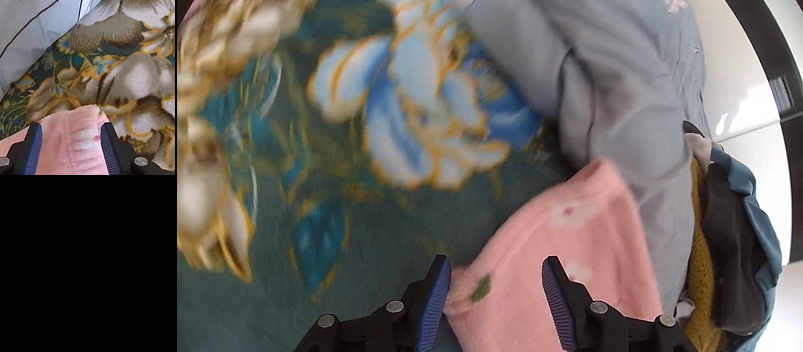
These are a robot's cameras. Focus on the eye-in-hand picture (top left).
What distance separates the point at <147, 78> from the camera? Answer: 19.7 cm
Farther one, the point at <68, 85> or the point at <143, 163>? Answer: The point at <68, 85>
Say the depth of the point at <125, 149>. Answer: 9.1 cm
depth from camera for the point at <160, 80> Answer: 19.1 cm
